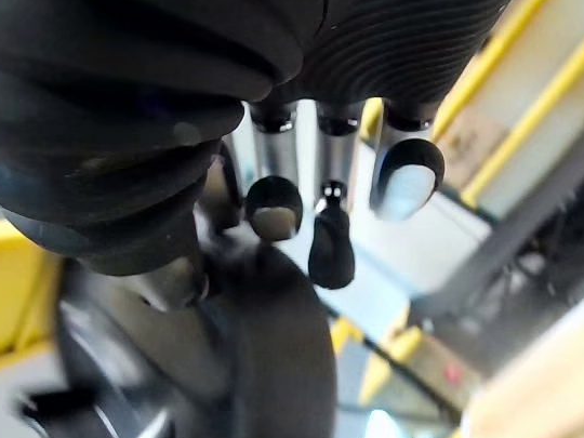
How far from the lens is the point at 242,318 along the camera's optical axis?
104 mm

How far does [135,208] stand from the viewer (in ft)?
0.180

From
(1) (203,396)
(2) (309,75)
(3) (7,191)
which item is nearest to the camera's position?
(3) (7,191)

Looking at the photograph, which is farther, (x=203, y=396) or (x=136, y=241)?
(x=203, y=396)

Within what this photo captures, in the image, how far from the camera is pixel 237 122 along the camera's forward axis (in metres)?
0.065

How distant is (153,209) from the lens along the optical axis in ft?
0.202

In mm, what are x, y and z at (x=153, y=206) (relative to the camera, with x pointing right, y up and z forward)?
(-26, 2, 61)

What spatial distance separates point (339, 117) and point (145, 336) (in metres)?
0.111

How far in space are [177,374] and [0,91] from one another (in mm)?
104

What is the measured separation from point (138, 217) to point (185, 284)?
3.4 centimetres

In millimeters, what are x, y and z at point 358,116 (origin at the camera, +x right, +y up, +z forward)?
(24, 37, 120)

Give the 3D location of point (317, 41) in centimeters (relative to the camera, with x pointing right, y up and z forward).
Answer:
(0.5, 3.7, 7.0)

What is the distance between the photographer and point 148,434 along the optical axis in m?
0.117

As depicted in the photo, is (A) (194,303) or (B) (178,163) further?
(A) (194,303)

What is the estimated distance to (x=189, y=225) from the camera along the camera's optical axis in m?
0.077

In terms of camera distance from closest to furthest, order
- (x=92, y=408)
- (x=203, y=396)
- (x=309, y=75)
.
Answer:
1. (x=309, y=75)
2. (x=203, y=396)
3. (x=92, y=408)

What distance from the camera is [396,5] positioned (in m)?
0.066

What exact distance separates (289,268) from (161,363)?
0.199 feet

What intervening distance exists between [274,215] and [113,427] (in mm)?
141

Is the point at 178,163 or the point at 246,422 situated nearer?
the point at 178,163

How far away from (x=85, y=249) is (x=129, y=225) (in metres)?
0.012

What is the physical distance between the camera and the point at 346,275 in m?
0.143

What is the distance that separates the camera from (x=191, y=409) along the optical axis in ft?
0.376
